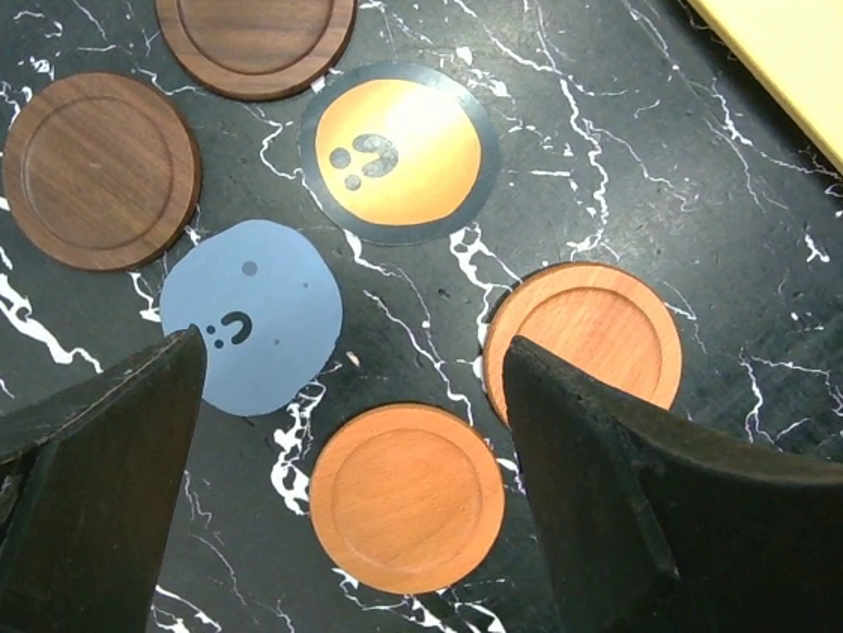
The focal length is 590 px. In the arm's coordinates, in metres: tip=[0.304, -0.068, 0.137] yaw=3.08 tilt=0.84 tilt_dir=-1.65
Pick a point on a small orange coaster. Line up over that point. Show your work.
Small orange coaster: pixel (406, 481)
Where the gripper would land: (351, 308)
Gap right in the image ~ 0.025 m
Gap up in the image ~ -0.080 m
Image right, in the arm's axes = (cos(yaw), sin(yaw)) = (cos(3.08), sin(3.08)) = (-0.998, 0.062)
Image up, in the arm's axes = (-sin(yaw), cos(yaw)) = (-0.062, -0.998)
Move = gap right * image right + gap up * image up = 0.025 * (-0.998, 0.062) + (-0.080) * (-0.062, -0.998) = (-0.020, 0.081) m
Goal = tip + move = (0.304, -0.068) + (-0.020, 0.081) = (0.284, 0.013) m
Length of the move = sqrt((-0.020)**2 + 0.081**2) = 0.083 m
Already lined up (within 0.02 m)? 0.083 >= 0.02, so no
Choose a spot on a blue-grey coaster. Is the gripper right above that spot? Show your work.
Blue-grey coaster: pixel (259, 293)
Where the gripper would land: (351, 308)
Gap right in the image ~ -0.042 m
Gap up in the image ~ 0.006 m
Image right, in the arm's axes = (cos(yaw), sin(yaw)) = (cos(3.08), sin(3.08)) = (-0.998, 0.062)
Image up, in the arm's axes = (-sin(yaw), cos(yaw)) = (-0.062, -0.998)
Move = gap right * image right + gap up * image up = -0.042 * (-0.998, 0.062) + 0.006 * (-0.062, -0.998) = (0.042, -0.009) m
Goal = tip + move = (0.304, -0.068) + (0.042, -0.009) = (0.346, -0.077) m
Length of the move = sqrt(0.042**2 + (-0.009)**2) = 0.043 m
Lined up (within 0.02 m)? 0.043 >= 0.02, so no
